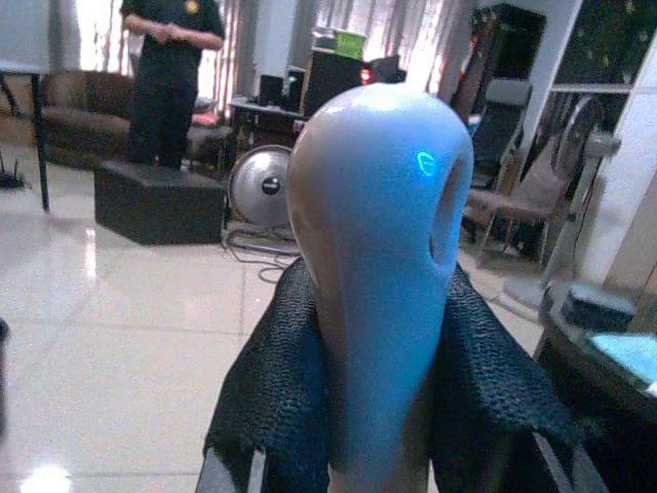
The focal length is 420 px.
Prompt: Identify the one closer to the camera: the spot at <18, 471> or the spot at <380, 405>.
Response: The spot at <380, 405>.

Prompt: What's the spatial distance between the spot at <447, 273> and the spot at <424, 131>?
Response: About 2.1 cm.

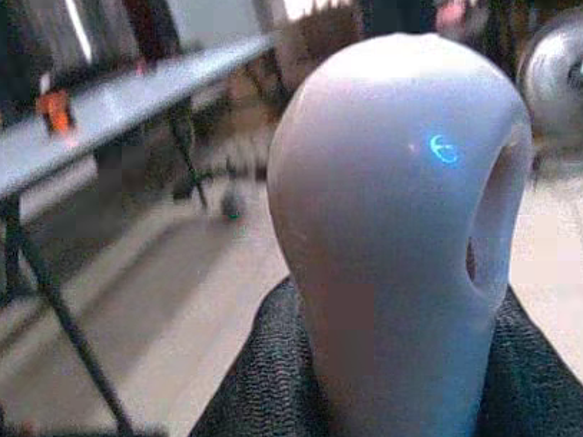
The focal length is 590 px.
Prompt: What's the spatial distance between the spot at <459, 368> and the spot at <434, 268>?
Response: About 1.1 cm.

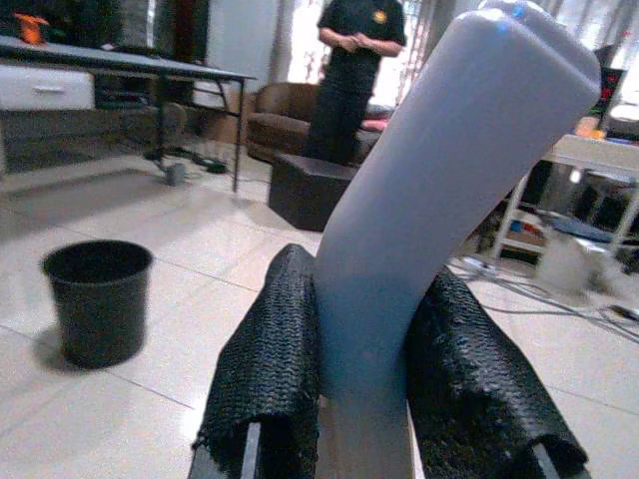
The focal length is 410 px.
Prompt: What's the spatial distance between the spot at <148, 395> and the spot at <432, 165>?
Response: About 97.7 cm.

